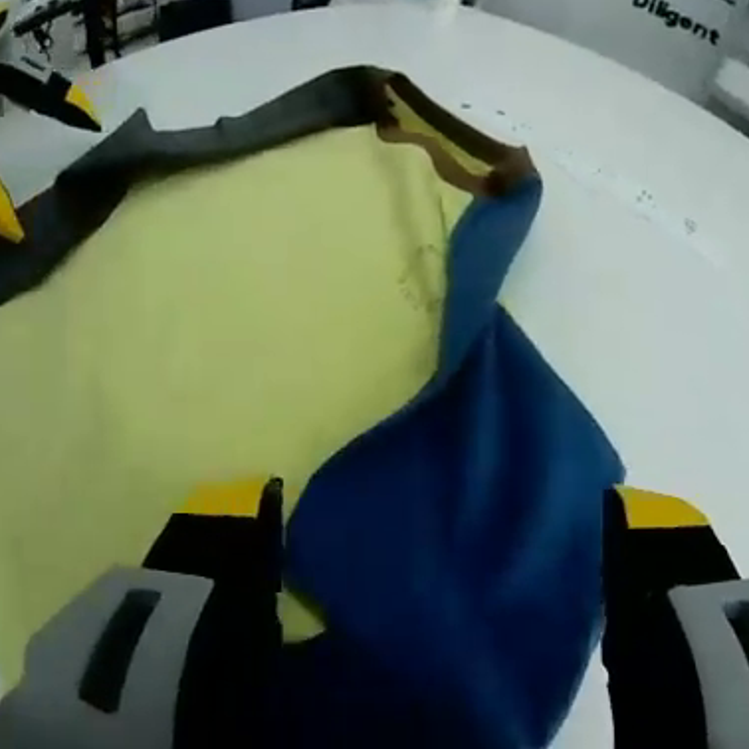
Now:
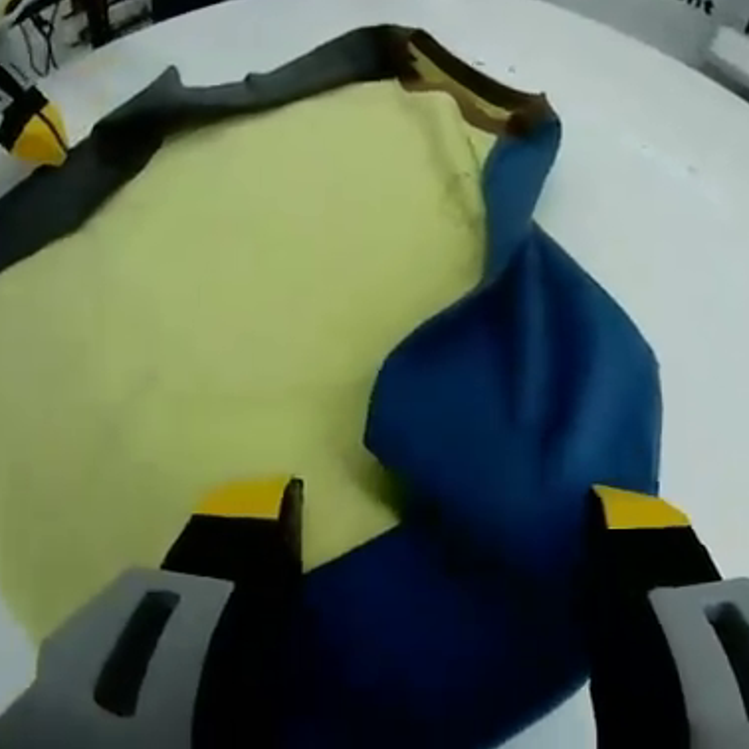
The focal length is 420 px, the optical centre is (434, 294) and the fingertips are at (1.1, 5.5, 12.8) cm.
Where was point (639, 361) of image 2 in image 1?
[599, 471]
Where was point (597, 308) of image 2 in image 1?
[558, 415]
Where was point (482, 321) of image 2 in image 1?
[427, 432]
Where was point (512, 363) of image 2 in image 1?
[454, 485]
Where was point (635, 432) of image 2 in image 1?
[580, 559]
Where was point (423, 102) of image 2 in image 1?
[396, 155]
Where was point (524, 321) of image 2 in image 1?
[471, 435]
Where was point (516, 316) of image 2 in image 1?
[463, 427]
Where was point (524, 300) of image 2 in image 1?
[474, 407]
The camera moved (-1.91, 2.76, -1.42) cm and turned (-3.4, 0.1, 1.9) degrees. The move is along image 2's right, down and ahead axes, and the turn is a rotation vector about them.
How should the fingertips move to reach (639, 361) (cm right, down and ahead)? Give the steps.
Same point in image 1: (599, 471)
Lens distortion: too large to triangulate
Depth by eye: about 15.8 cm
Right of the camera: about 8.5 cm
Down from the camera: about 2.8 cm
Offset = (right, down, depth) - fingertips = (8.5, 2.8, 15.8) - (1.1, 5.5, 12.8) = (7.4, -2.7, 3.0) cm
Between the fingers? no
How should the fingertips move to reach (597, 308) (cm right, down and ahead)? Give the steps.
Same point in image 1: (558, 415)
Lens distortion: too large to triangulate
Depth by eye: about 16.8 cm
Right of the camera: about 6.9 cm
Down from the camera: about 0.6 cm
Offset = (right, down, depth) - fingertips = (6.9, 0.6, 16.8) - (1.1, 5.5, 12.8) = (5.8, -4.9, 4.0) cm
Between the fingers? no
